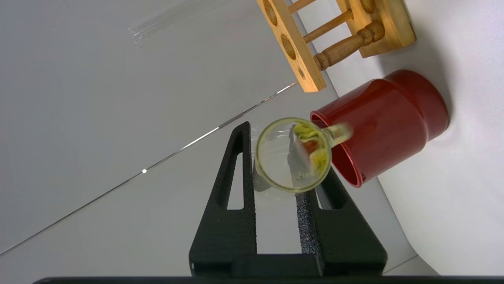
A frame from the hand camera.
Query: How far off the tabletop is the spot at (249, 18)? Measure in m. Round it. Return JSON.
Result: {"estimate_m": 0.07}
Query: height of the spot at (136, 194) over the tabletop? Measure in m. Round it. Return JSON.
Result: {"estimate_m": 0.38}
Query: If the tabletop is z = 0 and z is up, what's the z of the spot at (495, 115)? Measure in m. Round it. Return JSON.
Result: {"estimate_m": 0.00}
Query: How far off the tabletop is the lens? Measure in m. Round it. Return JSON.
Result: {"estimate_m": 0.14}
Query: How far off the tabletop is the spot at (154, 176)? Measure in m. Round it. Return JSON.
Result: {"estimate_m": 0.34}
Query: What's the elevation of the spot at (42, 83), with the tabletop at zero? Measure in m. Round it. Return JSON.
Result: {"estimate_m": 0.40}
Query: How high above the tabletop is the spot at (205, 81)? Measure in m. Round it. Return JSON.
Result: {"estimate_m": 0.18}
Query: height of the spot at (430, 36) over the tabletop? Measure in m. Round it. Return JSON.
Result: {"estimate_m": 0.00}
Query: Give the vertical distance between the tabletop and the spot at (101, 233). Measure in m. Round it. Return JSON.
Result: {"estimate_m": 0.47}
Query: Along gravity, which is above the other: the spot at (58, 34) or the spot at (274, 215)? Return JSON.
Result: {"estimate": "spot at (58, 34)"}
